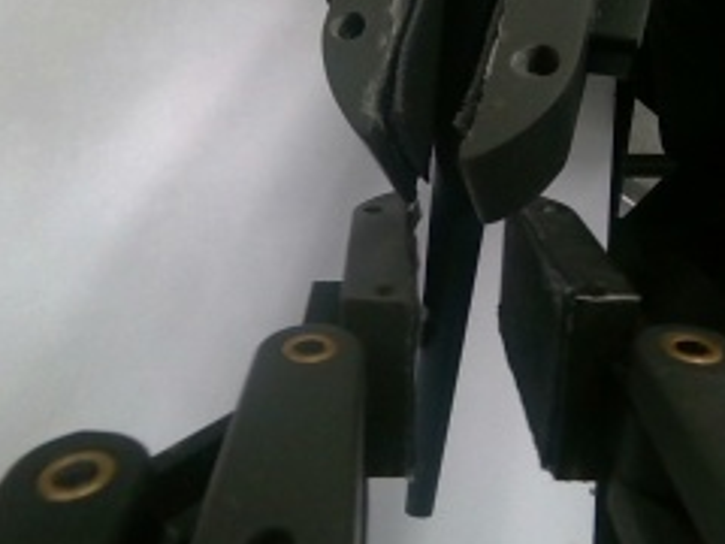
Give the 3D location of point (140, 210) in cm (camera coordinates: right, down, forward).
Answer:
(-5.5, -1.6, 16.6)

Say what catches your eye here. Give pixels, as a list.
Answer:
- thin dark shaft (445,379)

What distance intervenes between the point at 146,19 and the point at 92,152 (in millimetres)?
51

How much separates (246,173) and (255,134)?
1.5 cm

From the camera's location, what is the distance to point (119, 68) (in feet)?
0.589

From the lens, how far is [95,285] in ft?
0.501

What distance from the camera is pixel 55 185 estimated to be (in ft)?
0.518

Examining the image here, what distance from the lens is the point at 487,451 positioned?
0.186 metres

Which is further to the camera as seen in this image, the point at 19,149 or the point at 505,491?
the point at 505,491

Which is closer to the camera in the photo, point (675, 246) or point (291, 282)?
point (291, 282)

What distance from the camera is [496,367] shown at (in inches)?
7.91

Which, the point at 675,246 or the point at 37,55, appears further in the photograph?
the point at 675,246

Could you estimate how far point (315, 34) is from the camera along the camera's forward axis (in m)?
0.222

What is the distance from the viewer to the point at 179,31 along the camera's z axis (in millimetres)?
194

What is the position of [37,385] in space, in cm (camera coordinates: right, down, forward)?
(-6.7, 2.3, 13.9)

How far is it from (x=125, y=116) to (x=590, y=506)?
0.569 ft

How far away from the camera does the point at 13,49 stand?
16.7 cm

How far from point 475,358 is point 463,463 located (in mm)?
32
